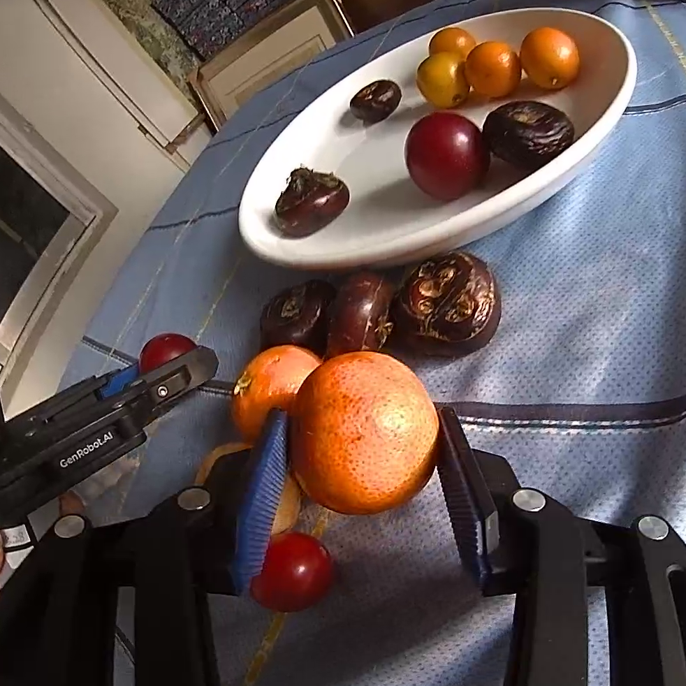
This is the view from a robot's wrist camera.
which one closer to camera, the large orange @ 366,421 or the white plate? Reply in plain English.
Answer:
The closer one is the large orange.
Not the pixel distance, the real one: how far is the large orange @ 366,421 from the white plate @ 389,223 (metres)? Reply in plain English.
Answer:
Roughly 0.136 m in a straight line.
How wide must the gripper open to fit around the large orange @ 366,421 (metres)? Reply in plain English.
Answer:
Just about 0.038 m.
